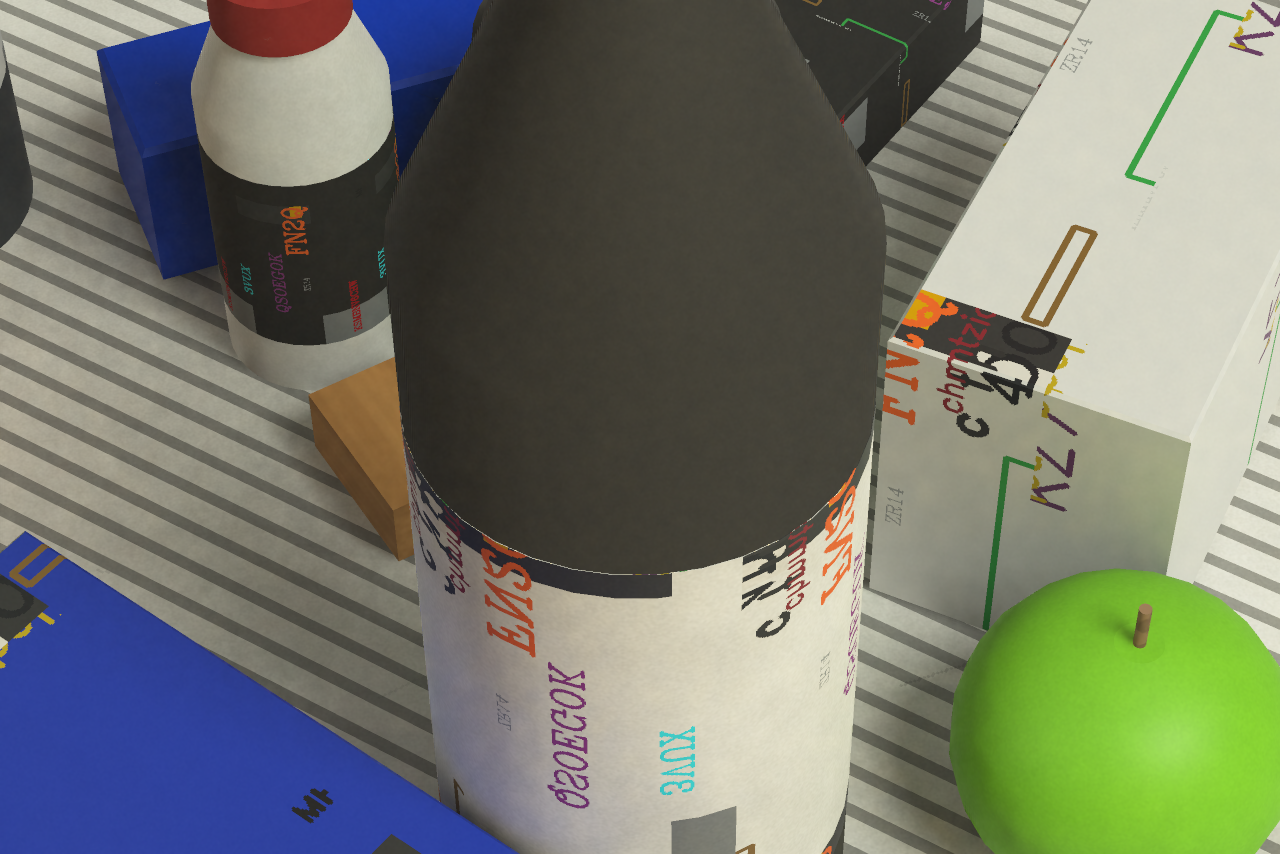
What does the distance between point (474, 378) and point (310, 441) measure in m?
0.245

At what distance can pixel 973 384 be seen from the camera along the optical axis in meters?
0.589

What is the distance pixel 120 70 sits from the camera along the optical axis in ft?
2.297

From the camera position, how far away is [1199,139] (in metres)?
0.628

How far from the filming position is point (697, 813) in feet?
1.673

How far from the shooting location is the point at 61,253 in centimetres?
72.0

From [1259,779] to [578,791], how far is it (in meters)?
0.137

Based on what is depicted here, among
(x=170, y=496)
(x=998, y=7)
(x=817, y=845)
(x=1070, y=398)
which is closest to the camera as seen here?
(x=817, y=845)

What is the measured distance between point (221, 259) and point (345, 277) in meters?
0.030

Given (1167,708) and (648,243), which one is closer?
(648,243)

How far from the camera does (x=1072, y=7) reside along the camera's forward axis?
775 mm

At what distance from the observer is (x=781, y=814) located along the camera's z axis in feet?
1.717

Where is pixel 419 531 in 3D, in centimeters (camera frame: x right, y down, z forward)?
(-3.6, 1.7, 49.1)

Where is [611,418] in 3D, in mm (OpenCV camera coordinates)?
(-4, -1, 434)

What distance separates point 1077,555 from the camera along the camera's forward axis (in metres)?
0.611

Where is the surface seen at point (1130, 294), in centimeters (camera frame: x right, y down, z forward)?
(9.7, -2.6, 59.8)

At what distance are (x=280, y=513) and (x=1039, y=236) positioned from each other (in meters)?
0.178

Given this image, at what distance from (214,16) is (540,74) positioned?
22.3 cm

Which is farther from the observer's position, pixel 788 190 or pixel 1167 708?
pixel 1167 708

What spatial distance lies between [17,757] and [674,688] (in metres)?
0.129

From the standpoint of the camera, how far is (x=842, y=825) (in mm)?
560

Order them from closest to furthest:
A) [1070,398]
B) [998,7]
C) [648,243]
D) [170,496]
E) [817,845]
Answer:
[648,243] < [817,845] < [1070,398] < [170,496] < [998,7]

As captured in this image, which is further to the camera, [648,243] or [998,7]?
[998,7]
